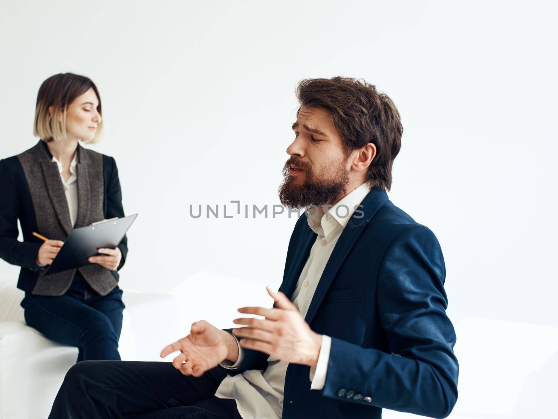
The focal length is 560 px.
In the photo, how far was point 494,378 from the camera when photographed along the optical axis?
10.7 feet

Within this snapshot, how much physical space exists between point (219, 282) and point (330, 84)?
2.92 meters

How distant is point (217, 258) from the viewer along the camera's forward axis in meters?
4.35

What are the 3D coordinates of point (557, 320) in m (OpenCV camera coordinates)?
(1.62, 0.64, 3.26)

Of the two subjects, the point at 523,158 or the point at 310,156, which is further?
the point at 523,158

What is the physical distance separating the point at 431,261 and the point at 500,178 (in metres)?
2.29

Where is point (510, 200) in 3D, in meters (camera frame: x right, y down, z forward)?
(1.39, -0.06, 3.36)

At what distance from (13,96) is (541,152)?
153 inches

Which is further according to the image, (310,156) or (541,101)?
(541,101)

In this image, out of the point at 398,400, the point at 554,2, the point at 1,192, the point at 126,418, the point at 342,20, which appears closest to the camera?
the point at 398,400

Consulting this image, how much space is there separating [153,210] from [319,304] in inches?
126

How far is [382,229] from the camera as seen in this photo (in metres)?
1.40

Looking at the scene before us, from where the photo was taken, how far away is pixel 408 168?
3646mm

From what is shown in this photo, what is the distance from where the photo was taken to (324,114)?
1.64 m

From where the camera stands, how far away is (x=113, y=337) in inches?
86.4

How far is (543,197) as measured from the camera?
3267mm

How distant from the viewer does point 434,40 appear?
3.50 meters

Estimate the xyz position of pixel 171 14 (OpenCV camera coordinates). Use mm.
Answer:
(-807, -1464, 4206)

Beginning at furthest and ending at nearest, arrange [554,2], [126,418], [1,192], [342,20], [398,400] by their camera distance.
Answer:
[342,20] → [554,2] → [1,192] → [126,418] → [398,400]

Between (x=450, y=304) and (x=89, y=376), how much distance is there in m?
2.64

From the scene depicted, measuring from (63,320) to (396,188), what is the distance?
90.0 inches

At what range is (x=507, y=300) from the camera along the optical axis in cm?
342

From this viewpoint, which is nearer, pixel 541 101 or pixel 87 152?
pixel 87 152
